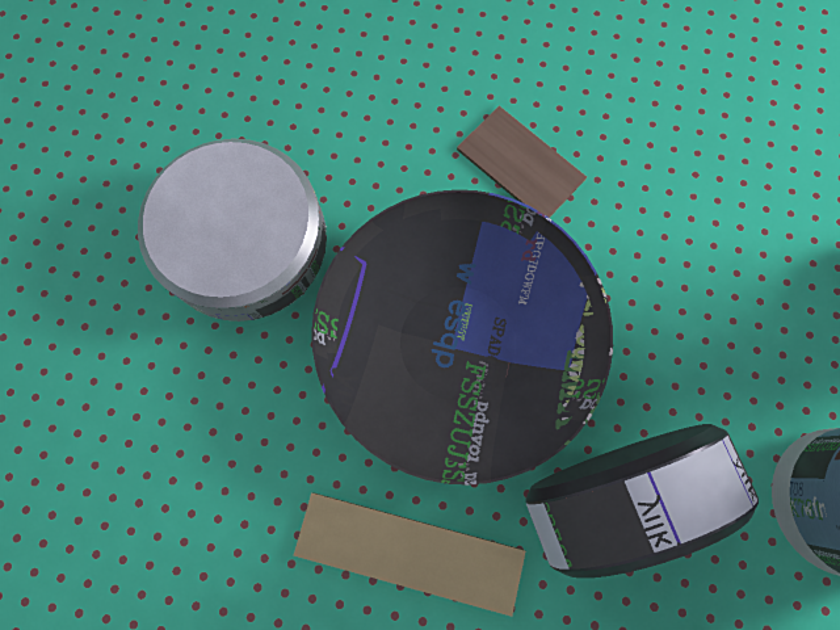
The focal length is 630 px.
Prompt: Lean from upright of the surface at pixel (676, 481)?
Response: 86°

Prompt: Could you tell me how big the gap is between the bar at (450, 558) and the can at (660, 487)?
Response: 17 mm

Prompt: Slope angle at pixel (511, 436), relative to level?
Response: 36°

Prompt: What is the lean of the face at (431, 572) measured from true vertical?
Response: 90°

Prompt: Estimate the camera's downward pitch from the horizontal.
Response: 76°

